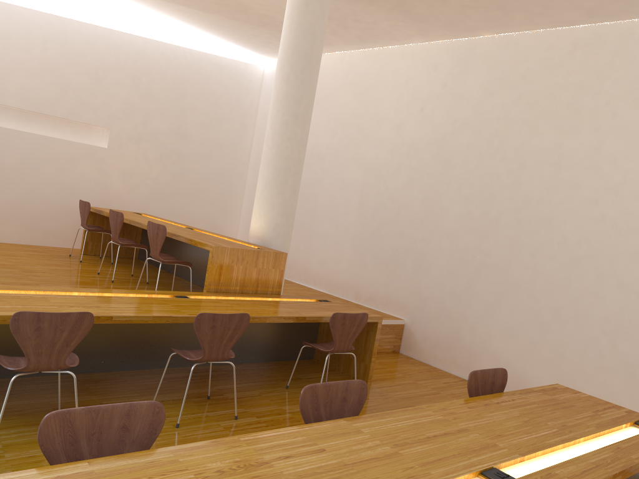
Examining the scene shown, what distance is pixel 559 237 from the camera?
4917mm

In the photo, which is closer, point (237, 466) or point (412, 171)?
point (237, 466)

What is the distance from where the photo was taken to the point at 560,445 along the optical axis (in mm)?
2326

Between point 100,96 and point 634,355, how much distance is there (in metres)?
6.68

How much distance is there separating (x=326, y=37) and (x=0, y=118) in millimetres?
4109

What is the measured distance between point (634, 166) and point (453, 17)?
7.25 feet

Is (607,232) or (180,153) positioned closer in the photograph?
(607,232)

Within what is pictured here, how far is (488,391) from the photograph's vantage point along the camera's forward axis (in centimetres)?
308

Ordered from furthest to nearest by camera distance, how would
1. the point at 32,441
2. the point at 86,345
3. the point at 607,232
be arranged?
the point at 607,232 > the point at 86,345 > the point at 32,441

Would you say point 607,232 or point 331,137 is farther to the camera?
point 331,137

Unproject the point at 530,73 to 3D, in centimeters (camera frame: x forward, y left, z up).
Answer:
(528, -201, 158)

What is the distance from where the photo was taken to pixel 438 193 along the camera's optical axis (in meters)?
5.96

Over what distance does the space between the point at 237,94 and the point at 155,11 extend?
68.9 inches

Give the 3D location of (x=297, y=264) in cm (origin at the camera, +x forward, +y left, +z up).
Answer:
(767, 31, -35)

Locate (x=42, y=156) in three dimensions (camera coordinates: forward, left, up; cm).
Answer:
(689, 345, 104)

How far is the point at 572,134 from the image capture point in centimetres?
491

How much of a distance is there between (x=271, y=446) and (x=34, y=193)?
6222 millimetres

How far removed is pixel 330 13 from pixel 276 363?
375cm

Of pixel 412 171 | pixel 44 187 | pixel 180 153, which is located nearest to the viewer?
pixel 412 171

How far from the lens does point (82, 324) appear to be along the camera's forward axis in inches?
111

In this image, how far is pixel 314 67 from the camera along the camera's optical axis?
5.38 m

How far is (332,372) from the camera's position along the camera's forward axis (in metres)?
4.96

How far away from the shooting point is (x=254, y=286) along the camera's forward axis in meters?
4.79
